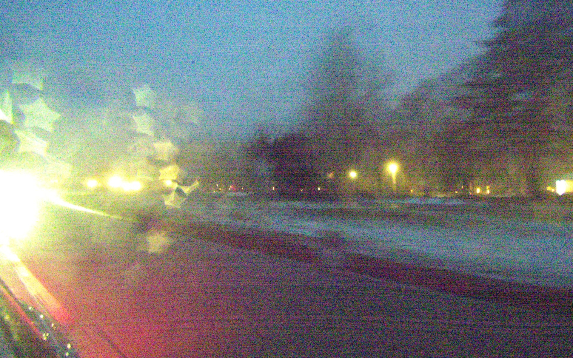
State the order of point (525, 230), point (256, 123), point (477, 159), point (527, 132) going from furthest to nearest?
point (256, 123), point (477, 159), point (527, 132), point (525, 230)

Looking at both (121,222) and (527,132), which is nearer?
(121,222)

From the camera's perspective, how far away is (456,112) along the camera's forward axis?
29925mm

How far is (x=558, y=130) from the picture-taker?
2318 centimetres

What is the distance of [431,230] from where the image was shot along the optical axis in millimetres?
9596

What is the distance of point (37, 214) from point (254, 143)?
96.4 feet

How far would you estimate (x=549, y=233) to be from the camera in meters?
8.78

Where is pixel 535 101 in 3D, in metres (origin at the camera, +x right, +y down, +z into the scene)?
(17.12, -5.01, 20.13)

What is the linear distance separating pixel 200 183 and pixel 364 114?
32.3 m

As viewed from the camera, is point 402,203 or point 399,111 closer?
point 399,111

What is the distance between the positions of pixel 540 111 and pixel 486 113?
3743 mm

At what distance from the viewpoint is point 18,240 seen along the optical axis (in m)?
7.99

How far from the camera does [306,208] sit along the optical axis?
18.2 m

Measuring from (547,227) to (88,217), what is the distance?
18.1 m

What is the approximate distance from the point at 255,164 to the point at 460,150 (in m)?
25.4

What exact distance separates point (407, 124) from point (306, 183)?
94.4 ft

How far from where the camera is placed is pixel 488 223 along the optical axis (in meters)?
10.7

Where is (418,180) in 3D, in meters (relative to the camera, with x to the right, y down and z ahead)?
(27.40, 0.47, 59.72)

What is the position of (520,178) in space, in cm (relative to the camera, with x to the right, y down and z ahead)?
(4233, 4, 5276)

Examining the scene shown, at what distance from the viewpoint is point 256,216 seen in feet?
42.9

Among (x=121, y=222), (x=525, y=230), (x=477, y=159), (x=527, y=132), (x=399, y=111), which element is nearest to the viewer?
(x=525, y=230)

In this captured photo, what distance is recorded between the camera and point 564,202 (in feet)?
71.3

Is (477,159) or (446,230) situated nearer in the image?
(446,230)
